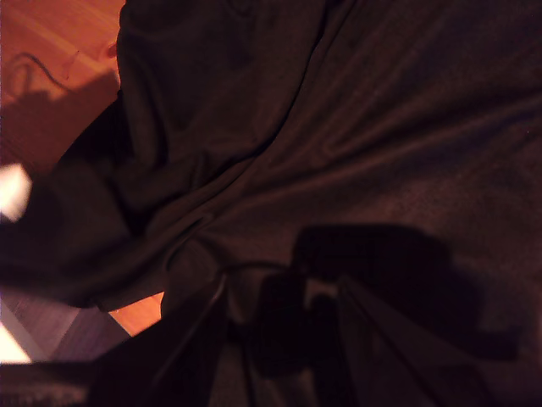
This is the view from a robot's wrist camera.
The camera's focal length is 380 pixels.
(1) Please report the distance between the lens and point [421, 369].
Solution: About 7.4cm
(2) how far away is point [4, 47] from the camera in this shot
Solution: About 47.9cm
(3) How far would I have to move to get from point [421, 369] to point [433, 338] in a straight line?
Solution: About 1.6cm
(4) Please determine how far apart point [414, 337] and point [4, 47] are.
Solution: About 58.3cm
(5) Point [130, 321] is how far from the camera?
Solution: About 32.4cm
